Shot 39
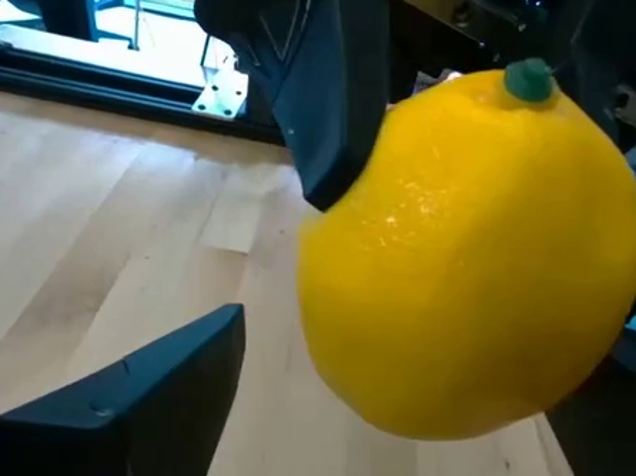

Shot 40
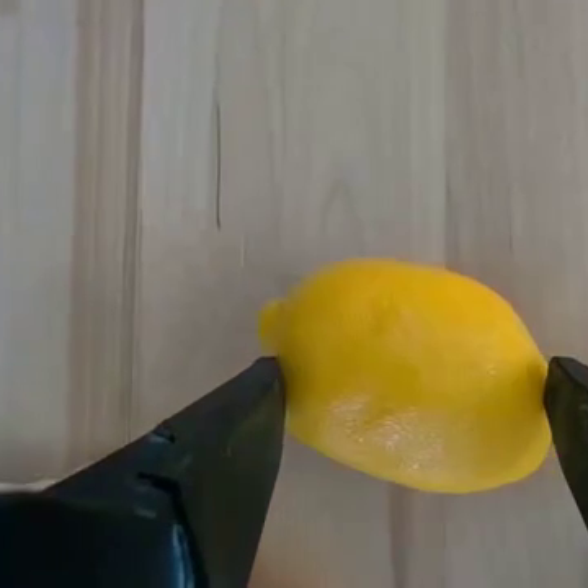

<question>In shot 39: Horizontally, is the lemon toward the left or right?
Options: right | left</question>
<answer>right</answer>
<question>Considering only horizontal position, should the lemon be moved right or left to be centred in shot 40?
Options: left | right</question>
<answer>left</answer>
